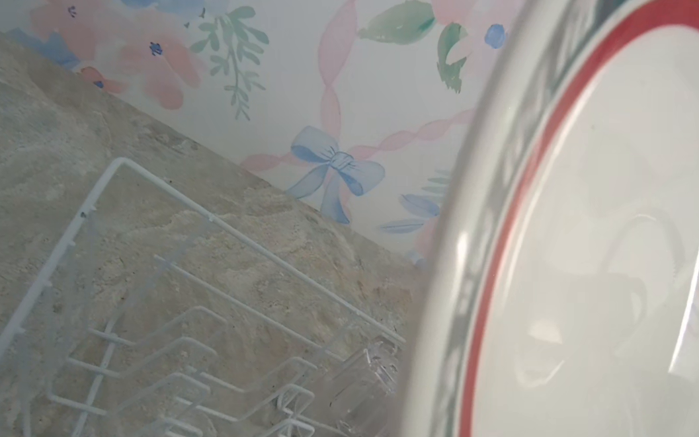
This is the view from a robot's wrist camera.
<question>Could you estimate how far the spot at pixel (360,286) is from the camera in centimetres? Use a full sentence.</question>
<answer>The spot at pixel (360,286) is at a depth of 63.9 cm.</answer>
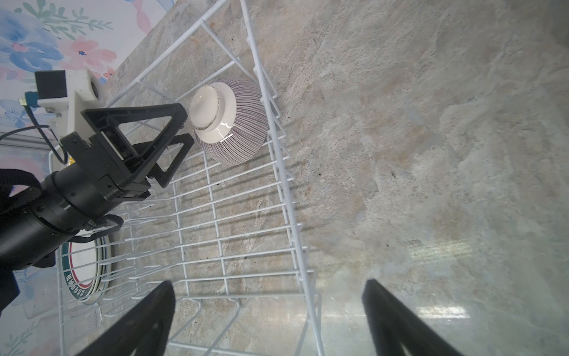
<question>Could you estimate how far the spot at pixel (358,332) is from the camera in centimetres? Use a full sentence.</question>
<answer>The spot at pixel (358,332) is at a depth of 22.3 cm.</answer>
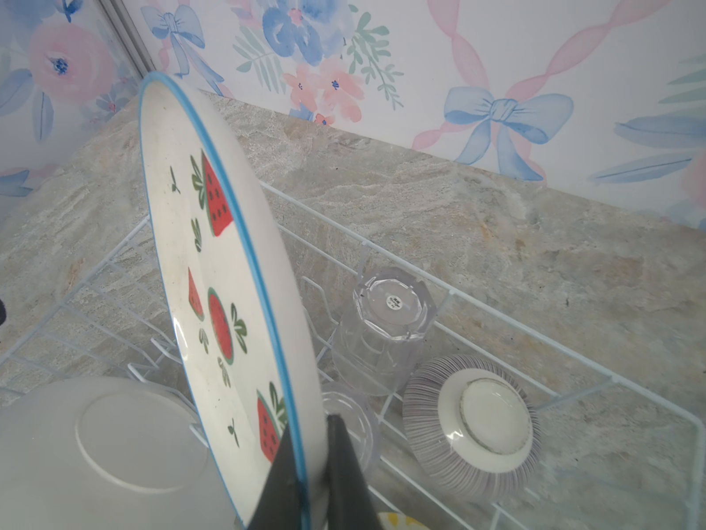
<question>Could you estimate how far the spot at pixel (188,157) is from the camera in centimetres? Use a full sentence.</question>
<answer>The spot at pixel (188,157) is at a depth of 12.9 cm.</answer>
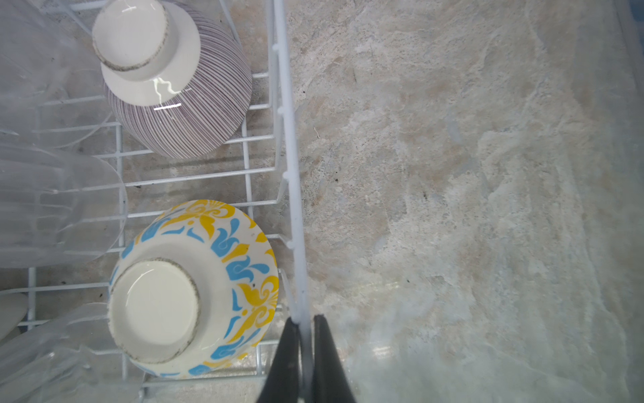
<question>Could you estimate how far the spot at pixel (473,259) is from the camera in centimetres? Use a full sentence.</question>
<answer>The spot at pixel (473,259) is at a depth of 19.1 cm.</answer>
